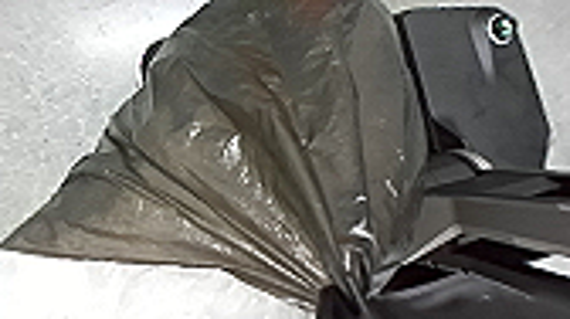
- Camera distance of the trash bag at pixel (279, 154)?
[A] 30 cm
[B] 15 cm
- B
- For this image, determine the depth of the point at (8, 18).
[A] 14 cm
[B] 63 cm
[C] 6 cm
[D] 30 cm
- B
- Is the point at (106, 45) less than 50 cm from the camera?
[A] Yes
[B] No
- B
